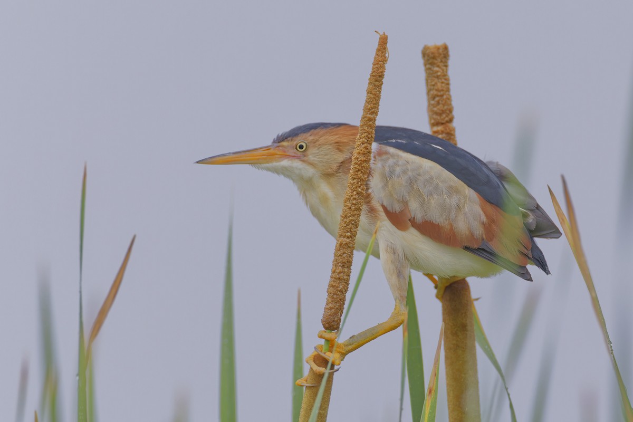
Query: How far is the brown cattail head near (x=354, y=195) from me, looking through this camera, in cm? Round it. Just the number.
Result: 50
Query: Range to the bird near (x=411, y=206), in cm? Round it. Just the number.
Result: 69
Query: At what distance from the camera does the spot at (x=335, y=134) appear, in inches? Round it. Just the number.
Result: 29
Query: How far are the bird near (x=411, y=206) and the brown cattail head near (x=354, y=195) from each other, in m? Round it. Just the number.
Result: 0.20
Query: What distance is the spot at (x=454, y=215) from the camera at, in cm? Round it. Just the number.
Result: 69
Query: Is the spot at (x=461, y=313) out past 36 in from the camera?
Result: no
